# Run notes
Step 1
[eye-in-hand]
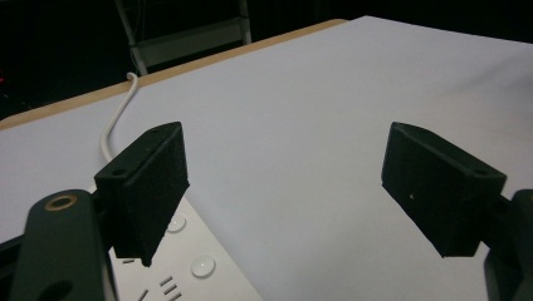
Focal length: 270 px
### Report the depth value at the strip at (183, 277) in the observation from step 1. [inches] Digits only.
6.6

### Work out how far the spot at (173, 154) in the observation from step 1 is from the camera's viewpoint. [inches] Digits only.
3.7

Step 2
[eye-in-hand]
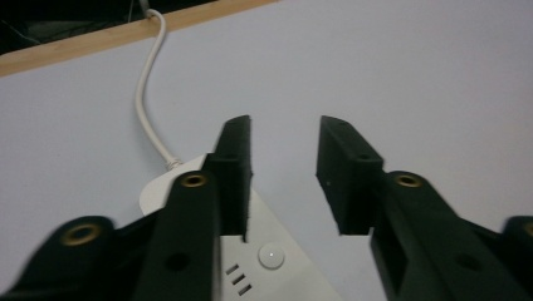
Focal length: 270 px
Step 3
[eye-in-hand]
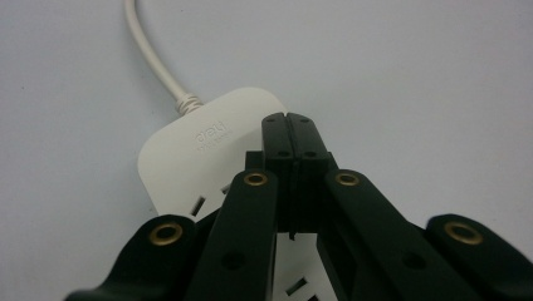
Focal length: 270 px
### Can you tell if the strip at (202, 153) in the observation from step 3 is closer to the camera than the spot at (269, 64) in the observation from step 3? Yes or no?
yes

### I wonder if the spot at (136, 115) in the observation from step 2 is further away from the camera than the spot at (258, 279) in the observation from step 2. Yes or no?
yes

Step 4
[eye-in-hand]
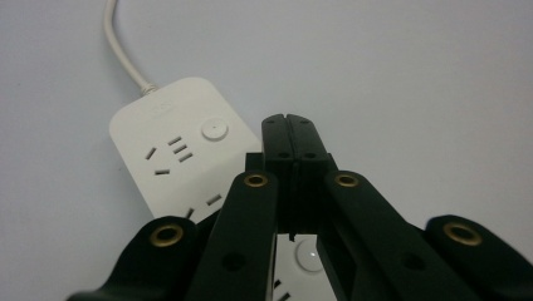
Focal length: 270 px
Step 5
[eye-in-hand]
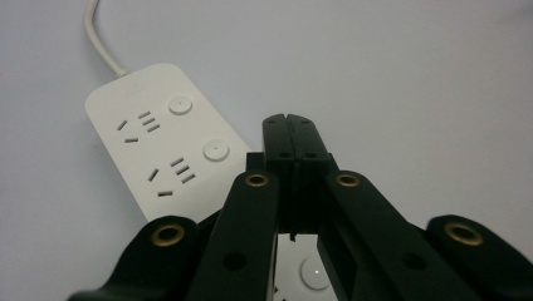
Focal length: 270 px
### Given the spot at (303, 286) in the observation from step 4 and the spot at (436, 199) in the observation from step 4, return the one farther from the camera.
spot at (436, 199) in the observation from step 4

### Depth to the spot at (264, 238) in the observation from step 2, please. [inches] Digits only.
6.4

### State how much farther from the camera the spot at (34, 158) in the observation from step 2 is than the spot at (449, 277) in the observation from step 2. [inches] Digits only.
7.3

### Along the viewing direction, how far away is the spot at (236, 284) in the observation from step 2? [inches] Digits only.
5.7

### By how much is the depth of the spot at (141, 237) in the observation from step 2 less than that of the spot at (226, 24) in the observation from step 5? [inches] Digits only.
8.2

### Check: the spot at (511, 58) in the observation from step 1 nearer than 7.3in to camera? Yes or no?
no

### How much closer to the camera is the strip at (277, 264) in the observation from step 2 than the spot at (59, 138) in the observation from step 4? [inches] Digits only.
1.3

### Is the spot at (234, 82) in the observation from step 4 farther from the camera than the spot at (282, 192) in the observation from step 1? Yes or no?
no

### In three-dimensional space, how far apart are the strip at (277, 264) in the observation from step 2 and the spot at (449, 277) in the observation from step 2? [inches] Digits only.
4.6

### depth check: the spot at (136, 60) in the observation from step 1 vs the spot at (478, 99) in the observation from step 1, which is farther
spot at (136, 60) in the observation from step 1

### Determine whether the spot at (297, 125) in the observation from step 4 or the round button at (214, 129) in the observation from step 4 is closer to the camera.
spot at (297, 125) in the observation from step 4

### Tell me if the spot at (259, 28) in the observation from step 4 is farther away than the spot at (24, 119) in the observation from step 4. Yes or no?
yes

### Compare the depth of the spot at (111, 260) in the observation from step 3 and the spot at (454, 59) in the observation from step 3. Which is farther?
spot at (454, 59) in the observation from step 3

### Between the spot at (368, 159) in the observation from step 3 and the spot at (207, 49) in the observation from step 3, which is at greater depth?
spot at (207, 49) in the observation from step 3

